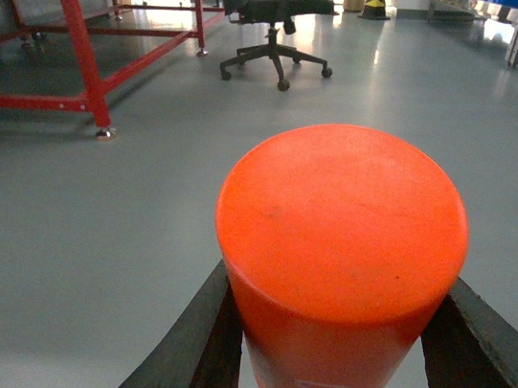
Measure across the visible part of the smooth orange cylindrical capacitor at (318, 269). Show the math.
Physical span ≈ 4.3 cm
Edges: (232, 292), (467, 230)
Span in pixels = sqrt((467 - 232)^2 + (292 - 230)^2) = 243 px
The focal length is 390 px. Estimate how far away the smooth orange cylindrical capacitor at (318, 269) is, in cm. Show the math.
Depth = focal length * physical span / span in pixels = 390 * 4.3 / 243 = 6.9 cm
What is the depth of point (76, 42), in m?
1.312
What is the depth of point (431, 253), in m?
0.065
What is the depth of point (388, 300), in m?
0.061
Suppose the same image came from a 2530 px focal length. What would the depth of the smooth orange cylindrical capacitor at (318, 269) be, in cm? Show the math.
Depth = focal length * physical span / span in pixels = 2530 * 4.3 / 243 = 44.8 cm
